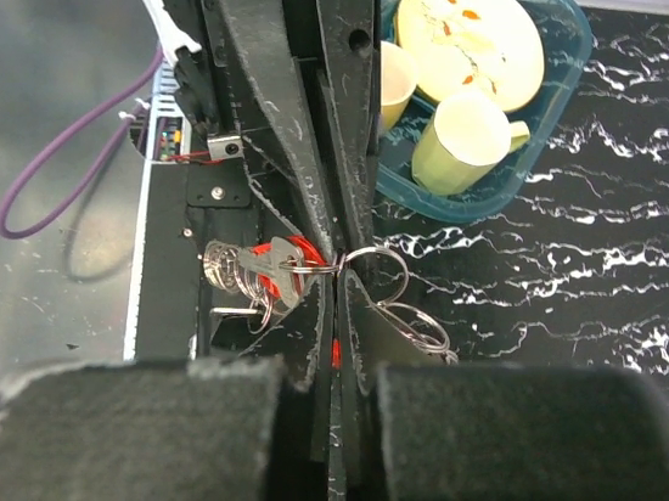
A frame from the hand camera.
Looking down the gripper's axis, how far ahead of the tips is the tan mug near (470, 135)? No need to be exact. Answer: 28 centimetres
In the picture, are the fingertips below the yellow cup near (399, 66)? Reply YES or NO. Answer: YES
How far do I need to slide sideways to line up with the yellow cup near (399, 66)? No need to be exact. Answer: right 7 centimetres
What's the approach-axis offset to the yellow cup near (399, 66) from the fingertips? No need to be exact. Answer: 36 centimetres
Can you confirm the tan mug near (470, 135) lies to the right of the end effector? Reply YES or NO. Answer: YES
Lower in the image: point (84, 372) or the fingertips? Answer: point (84, 372)
